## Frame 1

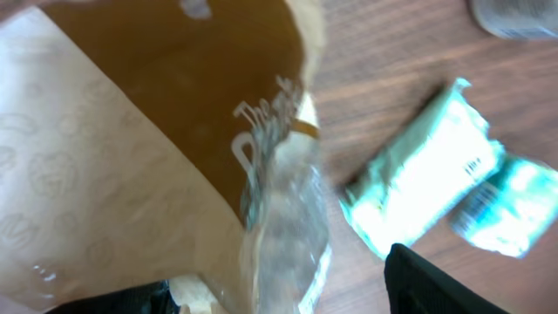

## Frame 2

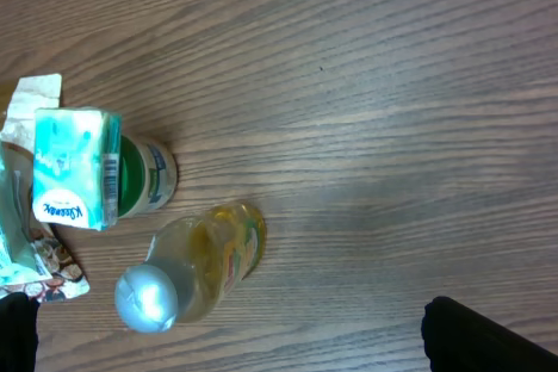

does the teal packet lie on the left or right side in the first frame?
right

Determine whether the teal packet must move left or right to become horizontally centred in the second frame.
right

